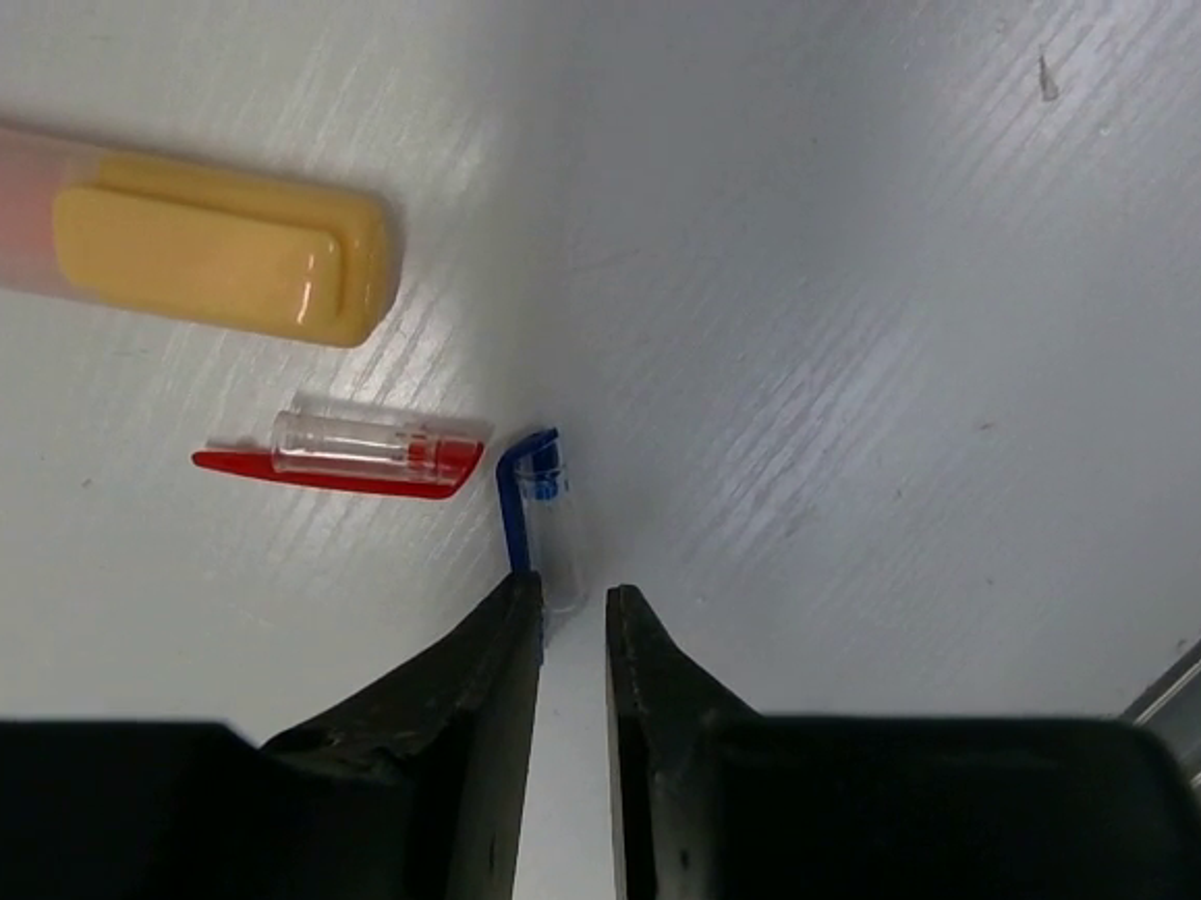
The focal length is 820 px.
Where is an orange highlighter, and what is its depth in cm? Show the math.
Location: (42, 216)
Edges: (147, 311), (174, 160)
Size in pixels = √((174 − 147)² + (311 − 160)²) = 153 px
Actual size ≈ 2.3 cm
Distance from the camera = focal length × actual size ÷ size in pixels = 820 × 2.3 ÷ 153 = 12.3 cm
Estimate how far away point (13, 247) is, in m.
0.120
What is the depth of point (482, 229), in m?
0.134
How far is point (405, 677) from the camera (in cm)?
9.6
